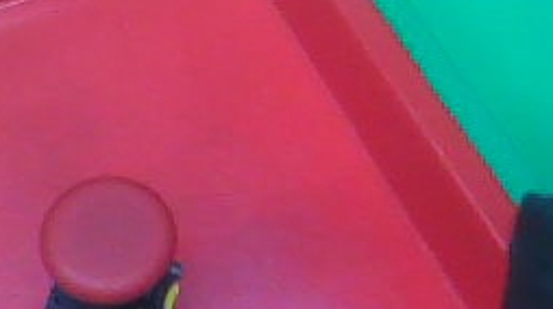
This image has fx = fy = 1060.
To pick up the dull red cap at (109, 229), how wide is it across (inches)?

About 1.5 in.

